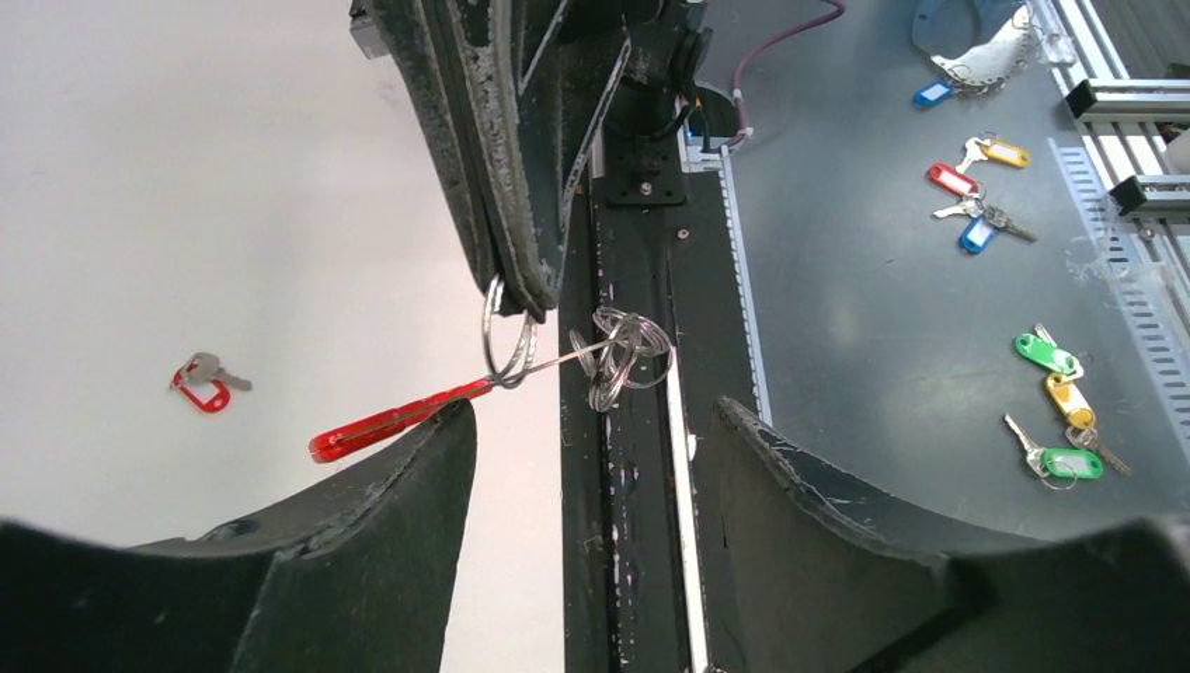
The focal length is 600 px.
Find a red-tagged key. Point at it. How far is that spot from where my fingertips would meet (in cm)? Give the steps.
Where the fingertips would meet: at (592, 410), depth: about 14.9 cm
Red-tagged key: at (943, 175), depth: about 56.8 cm
Ahead = object depth - fingertip depth = 56.8 - 14.9 = 41.9 cm
Right of the fingertips: about 32.9 cm
Down from the fingertips: about -17.2 cm
Total distance = sqrt(ahead^2 + right^2 + down^2) = sqrt(41.9^2 + 32.9^2 + (-17.2)^2) = 56.0 cm
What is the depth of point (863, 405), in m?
0.47
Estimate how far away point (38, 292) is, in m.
0.47
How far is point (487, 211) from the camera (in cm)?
10.1
